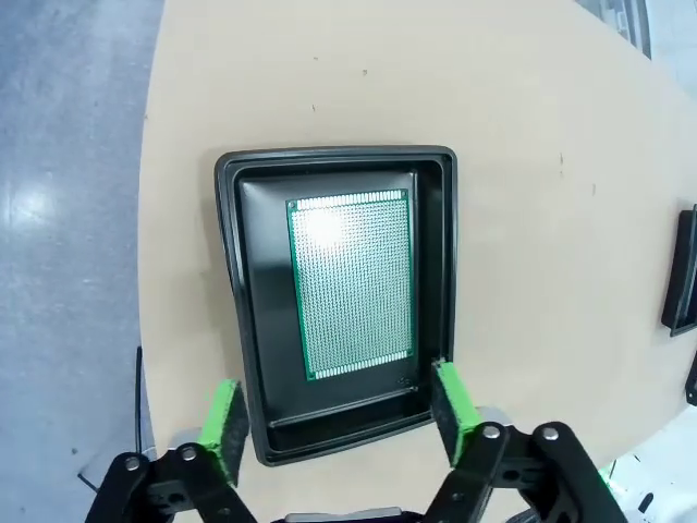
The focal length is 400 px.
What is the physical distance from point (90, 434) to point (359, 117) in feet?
4.502

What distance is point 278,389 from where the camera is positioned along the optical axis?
24.7 centimetres

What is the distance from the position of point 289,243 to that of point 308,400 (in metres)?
0.108

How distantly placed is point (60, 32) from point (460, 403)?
1308 mm

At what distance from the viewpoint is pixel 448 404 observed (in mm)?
122

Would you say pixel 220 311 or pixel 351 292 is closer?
pixel 220 311

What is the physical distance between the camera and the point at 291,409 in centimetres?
25.4

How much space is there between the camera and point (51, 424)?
99.2cm

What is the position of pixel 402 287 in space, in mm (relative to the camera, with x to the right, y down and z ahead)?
(37, 14, 263)

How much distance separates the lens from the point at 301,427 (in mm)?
250

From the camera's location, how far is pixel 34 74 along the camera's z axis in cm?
77.7

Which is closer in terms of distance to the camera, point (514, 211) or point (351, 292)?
point (351, 292)

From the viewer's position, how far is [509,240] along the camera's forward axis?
28.9 centimetres

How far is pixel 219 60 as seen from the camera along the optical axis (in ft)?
0.635

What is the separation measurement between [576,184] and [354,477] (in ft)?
1.035

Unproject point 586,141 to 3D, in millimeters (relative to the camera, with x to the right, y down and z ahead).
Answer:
(220, -115, 303)

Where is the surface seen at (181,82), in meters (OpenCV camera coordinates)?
(-0.092, -0.102, 0.189)

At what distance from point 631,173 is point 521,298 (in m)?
0.206

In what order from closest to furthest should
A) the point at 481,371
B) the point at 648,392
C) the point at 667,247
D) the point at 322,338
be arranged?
the point at 322,338 → the point at 481,371 → the point at 667,247 → the point at 648,392

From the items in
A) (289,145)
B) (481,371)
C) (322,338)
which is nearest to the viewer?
(289,145)

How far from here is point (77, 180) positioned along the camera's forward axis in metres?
0.911

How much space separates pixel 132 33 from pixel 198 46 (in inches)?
39.85

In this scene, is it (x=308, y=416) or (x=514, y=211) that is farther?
(x=514, y=211)
